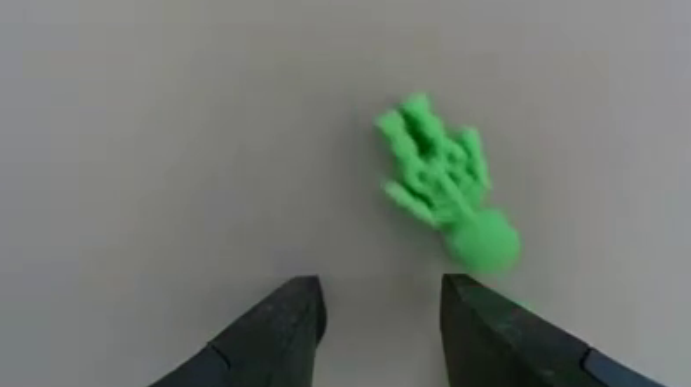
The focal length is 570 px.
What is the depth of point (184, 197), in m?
0.11
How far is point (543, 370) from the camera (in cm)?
6.7
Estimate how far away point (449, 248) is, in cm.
11.8
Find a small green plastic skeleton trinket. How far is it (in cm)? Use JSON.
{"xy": [438, 190], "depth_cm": 11.2}
